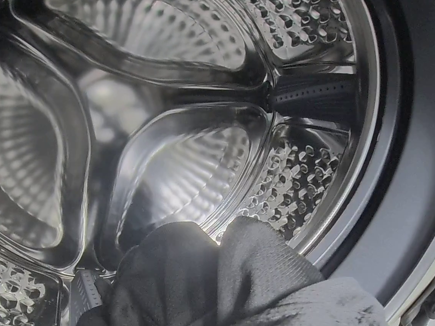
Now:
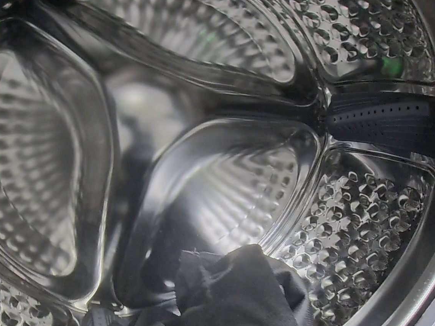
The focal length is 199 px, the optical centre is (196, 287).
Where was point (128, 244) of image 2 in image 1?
[105, 216]
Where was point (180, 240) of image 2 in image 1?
[149, 210]
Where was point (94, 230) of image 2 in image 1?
[76, 207]
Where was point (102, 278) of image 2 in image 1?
[85, 247]
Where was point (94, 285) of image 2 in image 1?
[78, 253]
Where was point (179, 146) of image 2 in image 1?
[144, 131]
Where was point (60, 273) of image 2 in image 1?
[48, 245]
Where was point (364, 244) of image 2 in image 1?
[302, 203]
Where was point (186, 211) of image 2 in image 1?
[153, 185]
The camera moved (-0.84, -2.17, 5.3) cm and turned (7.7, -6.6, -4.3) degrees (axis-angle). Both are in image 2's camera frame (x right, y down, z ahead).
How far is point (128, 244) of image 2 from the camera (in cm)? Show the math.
Match in image 1: (105, 216)
Lens distortion: too large to triangulate
Depth by eye: about 24.3 cm
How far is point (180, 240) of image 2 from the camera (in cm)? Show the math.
Match in image 1: (149, 210)
Lens distortion: too large to triangulate
Depth by eye: about 27.3 cm
